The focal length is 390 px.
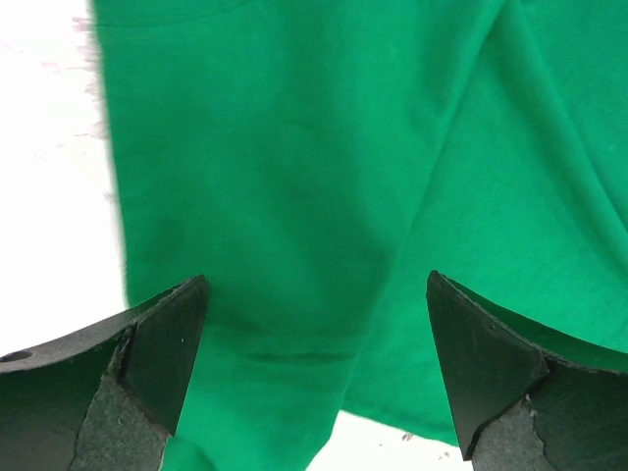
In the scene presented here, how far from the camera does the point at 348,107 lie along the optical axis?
6.13 inches

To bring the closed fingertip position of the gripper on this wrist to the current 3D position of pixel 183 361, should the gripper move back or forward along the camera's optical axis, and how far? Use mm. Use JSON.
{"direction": "back", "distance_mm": 25}

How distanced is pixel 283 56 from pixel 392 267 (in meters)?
0.100

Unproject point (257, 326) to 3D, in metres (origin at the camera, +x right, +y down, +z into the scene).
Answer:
(-0.028, 0.040, 0.174)

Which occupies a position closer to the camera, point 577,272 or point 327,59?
point 327,59

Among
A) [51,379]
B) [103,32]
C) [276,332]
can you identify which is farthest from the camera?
[276,332]

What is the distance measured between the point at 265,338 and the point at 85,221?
0.308 feet

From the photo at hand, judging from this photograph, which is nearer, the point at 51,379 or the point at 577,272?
the point at 51,379

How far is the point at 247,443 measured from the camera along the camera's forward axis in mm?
181

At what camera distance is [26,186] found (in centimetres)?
16.0

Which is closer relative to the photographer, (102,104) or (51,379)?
(51,379)

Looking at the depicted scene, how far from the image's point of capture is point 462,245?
0.177 m

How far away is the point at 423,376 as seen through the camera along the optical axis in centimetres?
19.2

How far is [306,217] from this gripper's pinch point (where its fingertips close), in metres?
0.032

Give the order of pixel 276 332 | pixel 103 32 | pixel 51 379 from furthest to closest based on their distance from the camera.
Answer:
pixel 276 332 > pixel 103 32 > pixel 51 379

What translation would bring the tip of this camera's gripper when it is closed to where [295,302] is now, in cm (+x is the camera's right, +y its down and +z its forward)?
(-0.9, 1.0, 2.2)

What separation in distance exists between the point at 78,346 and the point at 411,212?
0.132m

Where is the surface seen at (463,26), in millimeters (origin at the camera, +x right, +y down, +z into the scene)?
(57, -83, 150)

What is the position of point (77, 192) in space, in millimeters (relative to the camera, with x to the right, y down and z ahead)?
(-103, -19, 162)

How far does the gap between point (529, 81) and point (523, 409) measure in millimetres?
137

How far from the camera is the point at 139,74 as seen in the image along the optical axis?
14.7cm

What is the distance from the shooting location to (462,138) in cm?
16.5

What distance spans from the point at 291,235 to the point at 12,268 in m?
0.124

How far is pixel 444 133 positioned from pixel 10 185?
18.4cm

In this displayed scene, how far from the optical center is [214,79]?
0.492ft

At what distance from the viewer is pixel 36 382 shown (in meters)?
0.060

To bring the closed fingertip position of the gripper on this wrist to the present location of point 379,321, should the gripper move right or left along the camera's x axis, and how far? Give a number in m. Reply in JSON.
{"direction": "right", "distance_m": 0.030}
